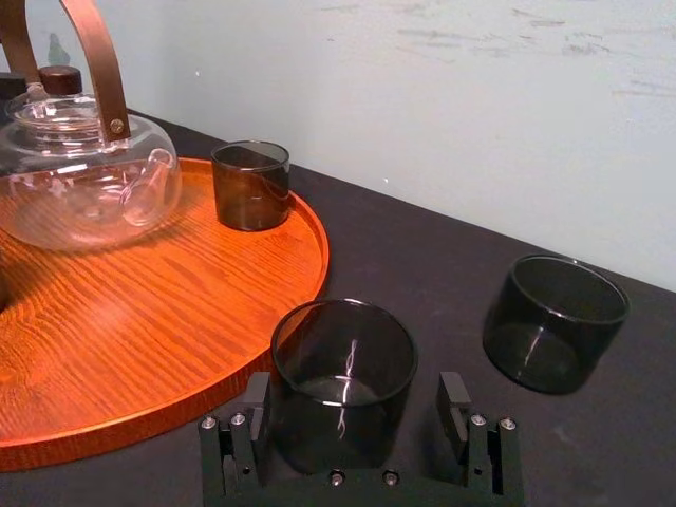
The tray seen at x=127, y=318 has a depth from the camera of 26.7 centimetres.
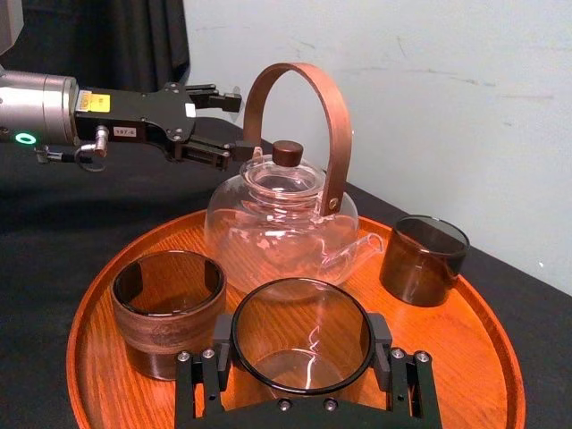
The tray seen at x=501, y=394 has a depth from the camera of 24.3 centimetres.
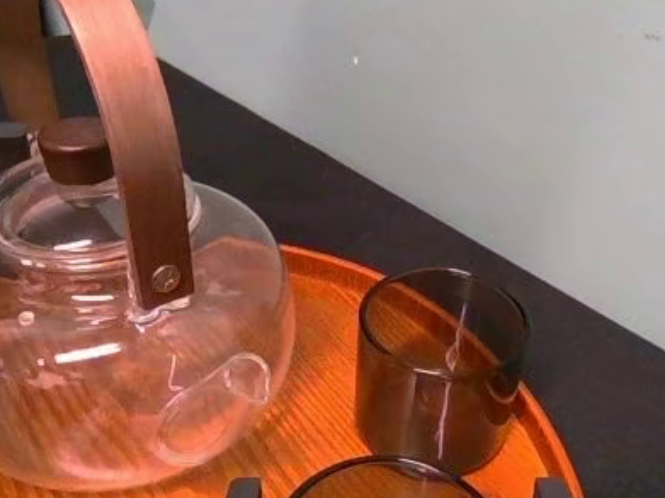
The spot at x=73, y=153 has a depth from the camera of 23.6 centimetres.
